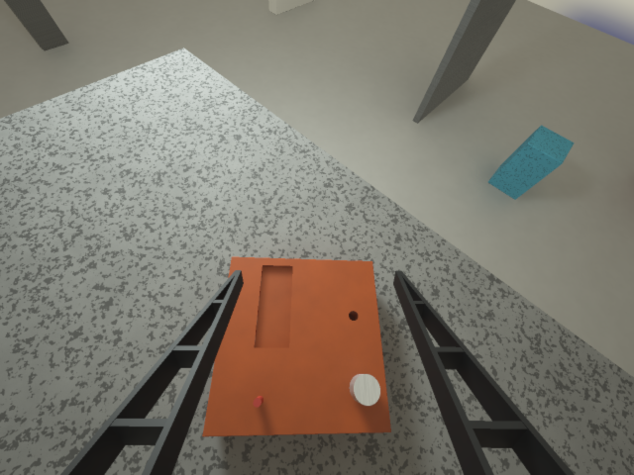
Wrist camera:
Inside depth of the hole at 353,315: 0.018 m
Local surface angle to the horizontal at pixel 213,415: 0 degrees
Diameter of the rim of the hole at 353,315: 0.011 m
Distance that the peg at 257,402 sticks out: 0.022 m
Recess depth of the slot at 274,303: 0.006 m
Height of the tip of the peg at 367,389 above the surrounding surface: 0.019 m
